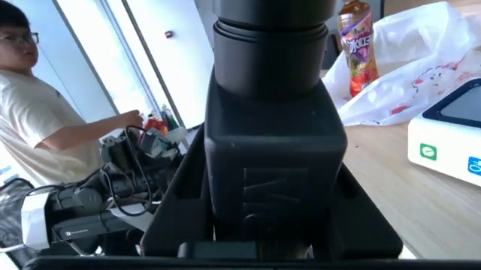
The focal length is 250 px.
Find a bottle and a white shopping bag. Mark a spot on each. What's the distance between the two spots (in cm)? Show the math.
Bottle: at (356, 30), depth ≈ 45.1 cm
White shopping bag: at (426, 38), depth ≈ 45.0 cm
Gap across the image ≈ 13.1 cm
Depth gap = 45.1 − 45.0 = 0.1 cm
Distance = √(gap across the image² + depth gap²) = √(13.1² + 0.1²) = 13.1 cm
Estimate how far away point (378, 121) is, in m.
0.380
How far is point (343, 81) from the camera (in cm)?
54.0
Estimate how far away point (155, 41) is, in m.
2.828
